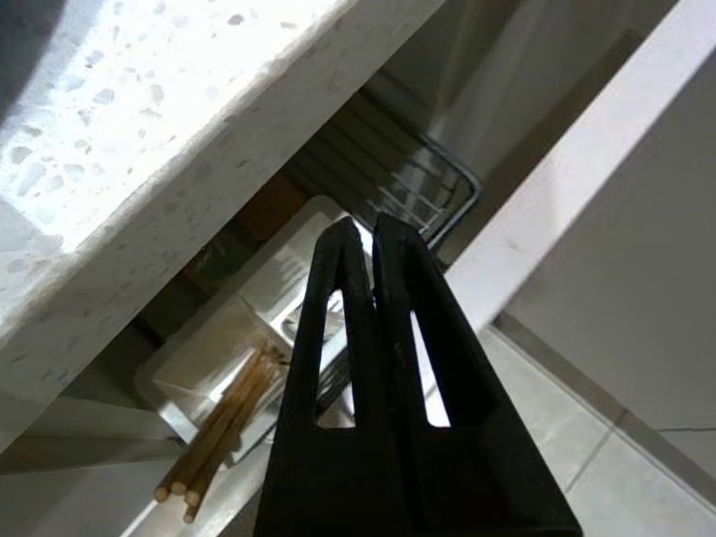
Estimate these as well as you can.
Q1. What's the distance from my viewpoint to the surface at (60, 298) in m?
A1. about 0.117 m

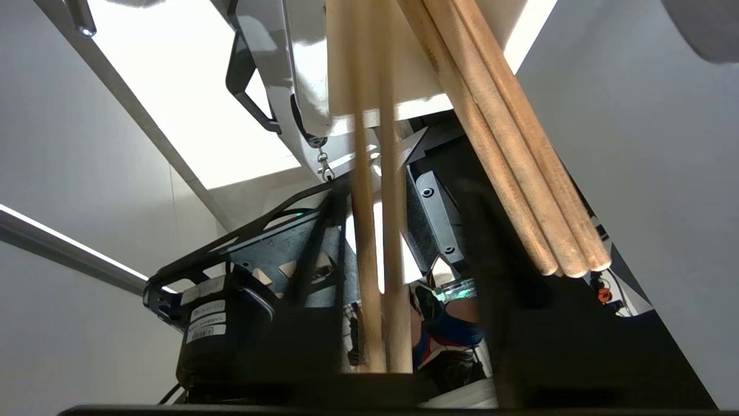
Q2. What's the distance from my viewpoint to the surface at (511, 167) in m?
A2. about 0.115 m

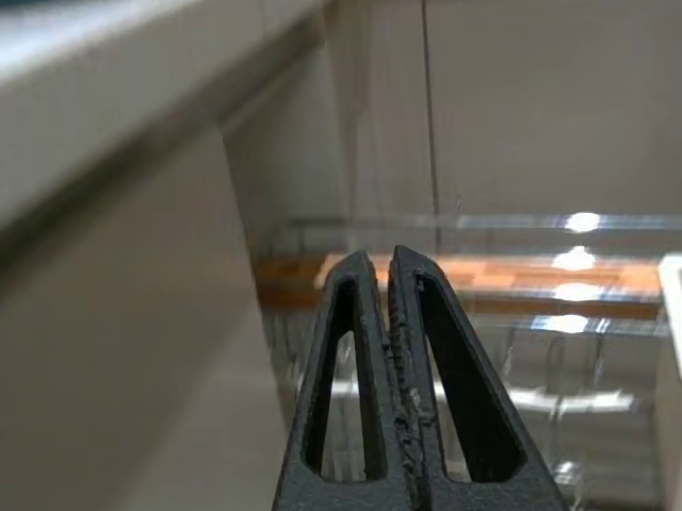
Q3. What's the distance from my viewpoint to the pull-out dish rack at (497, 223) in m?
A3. about 0.784 m

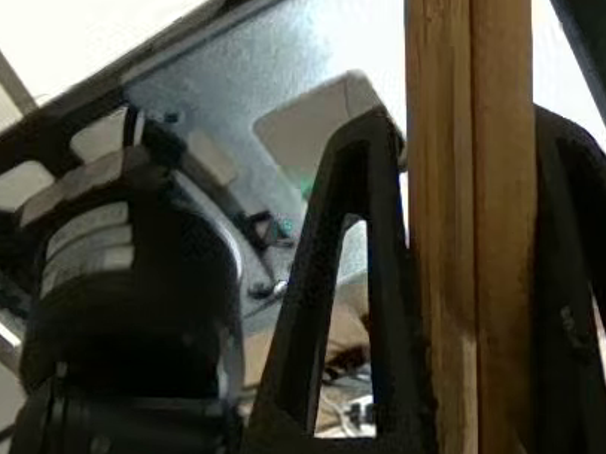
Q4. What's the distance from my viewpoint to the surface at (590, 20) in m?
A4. about 0.397 m

